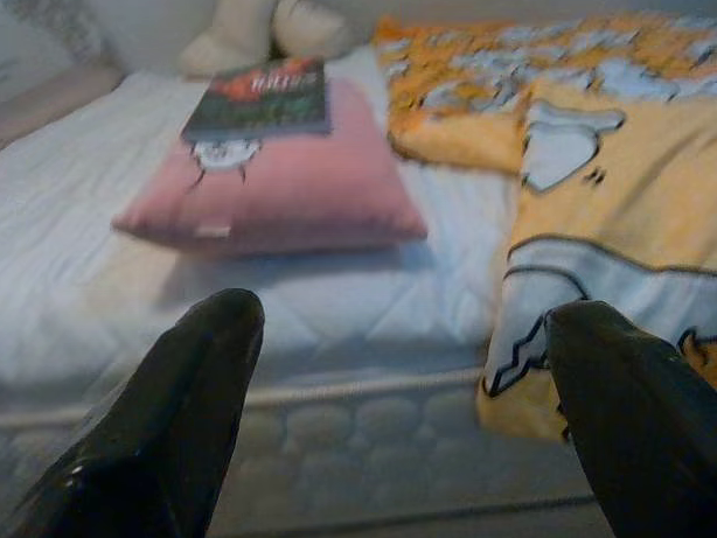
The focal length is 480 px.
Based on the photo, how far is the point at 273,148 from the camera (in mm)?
436

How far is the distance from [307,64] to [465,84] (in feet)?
1.286

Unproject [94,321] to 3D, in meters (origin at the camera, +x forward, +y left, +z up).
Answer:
(0.458, 0.254, -0.051)

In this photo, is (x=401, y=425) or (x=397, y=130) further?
(x=397, y=130)

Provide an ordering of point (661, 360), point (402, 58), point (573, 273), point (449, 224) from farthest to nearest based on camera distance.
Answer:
point (402, 58)
point (449, 224)
point (573, 273)
point (661, 360)

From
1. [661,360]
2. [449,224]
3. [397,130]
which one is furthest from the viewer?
[397,130]

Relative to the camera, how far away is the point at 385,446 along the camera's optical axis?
1.526 feet

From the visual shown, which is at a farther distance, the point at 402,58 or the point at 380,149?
the point at 402,58

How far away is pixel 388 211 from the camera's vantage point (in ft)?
1.374

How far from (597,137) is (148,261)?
0.491 m

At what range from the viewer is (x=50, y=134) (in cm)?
97.3

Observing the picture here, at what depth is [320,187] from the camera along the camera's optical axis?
41.4 cm

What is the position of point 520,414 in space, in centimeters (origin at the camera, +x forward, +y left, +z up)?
(41.2, -14.2, -12.8)

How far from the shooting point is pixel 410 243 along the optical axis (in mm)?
471

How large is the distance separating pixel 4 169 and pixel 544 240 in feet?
2.923

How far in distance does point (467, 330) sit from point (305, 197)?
18.5 centimetres

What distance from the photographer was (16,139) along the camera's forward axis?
0.983m

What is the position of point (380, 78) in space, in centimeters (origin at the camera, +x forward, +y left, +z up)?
(101.1, -4.6, 40.5)

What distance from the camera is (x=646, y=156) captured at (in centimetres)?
44.7

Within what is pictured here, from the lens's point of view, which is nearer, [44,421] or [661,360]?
[661,360]

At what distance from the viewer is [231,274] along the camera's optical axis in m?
0.466

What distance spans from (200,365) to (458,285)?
1.274ft

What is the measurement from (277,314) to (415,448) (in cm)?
19.1
